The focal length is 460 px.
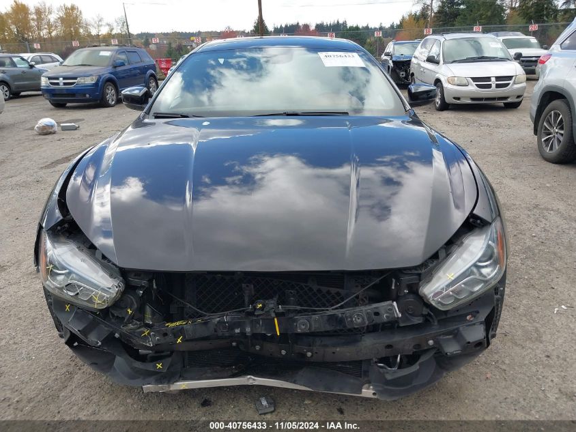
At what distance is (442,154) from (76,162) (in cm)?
197

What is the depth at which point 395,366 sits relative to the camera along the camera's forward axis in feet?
6.44

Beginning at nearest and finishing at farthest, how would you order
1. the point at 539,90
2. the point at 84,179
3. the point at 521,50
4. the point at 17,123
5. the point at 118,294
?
the point at 118,294 < the point at 84,179 < the point at 539,90 < the point at 17,123 < the point at 521,50

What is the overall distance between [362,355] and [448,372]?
16.2 inches

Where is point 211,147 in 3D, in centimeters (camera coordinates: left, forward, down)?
(40, 238, -36)

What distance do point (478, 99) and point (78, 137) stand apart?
26.9 feet

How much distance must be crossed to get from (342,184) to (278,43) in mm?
1972

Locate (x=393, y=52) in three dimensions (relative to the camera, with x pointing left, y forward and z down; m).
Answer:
(-3.62, 15.87, -5.60)

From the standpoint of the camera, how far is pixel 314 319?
5.91 ft

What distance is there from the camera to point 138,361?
200 cm

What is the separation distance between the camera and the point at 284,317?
1816 mm

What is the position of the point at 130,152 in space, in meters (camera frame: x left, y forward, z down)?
(0.82, 2.41, -0.33)

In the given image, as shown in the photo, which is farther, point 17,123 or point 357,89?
point 17,123

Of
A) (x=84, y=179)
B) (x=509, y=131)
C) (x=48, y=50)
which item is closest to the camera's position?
(x=84, y=179)

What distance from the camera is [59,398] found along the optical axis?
89.2 inches

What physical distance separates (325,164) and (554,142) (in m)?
5.02

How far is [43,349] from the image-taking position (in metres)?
2.65

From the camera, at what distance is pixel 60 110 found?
13.0m

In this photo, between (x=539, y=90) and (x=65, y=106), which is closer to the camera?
(x=539, y=90)

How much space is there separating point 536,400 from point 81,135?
8935mm

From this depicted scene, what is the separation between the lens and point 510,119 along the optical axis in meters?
9.29

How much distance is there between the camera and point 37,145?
328 inches

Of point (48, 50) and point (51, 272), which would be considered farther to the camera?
point (48, 50)
